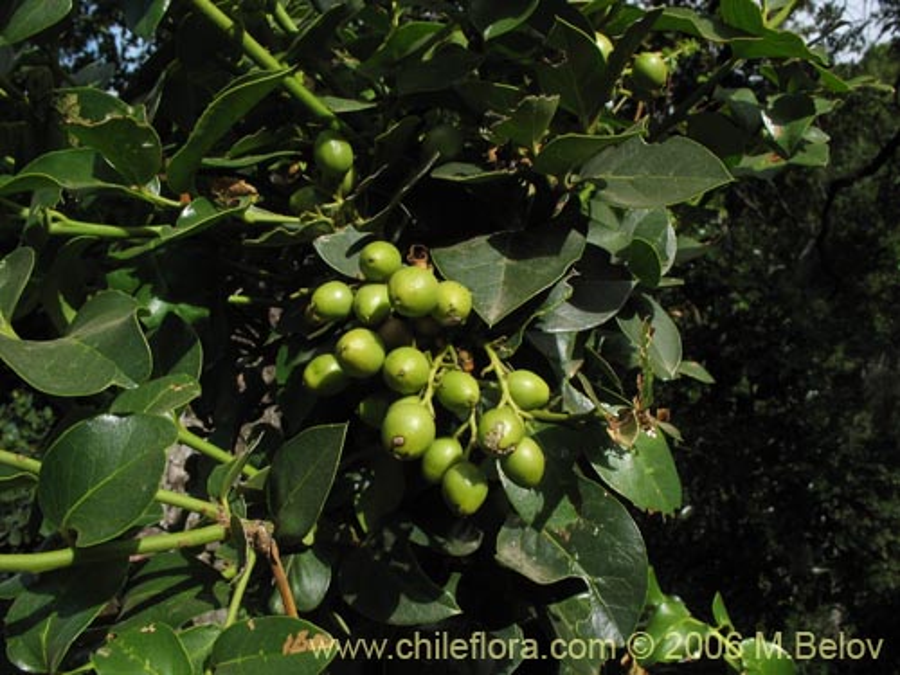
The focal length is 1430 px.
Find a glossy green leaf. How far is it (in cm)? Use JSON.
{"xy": [585, 558], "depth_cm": 28.9}
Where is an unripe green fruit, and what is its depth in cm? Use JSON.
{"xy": [407, 429], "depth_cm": 27.0}
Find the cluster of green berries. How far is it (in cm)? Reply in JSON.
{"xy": [425, 378], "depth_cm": 27.8}
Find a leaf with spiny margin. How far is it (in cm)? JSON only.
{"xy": [103, 474], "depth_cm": 26.0}
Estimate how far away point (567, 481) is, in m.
0.289
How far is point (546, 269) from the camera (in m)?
0.278
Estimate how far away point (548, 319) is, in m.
0.290
